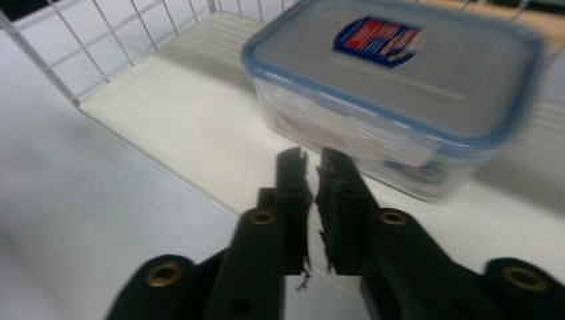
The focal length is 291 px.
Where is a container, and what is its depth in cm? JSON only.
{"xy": [401, 87], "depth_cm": 11.7}
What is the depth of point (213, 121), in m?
0.19
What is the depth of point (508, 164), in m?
0.15
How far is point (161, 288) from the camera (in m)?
0.06
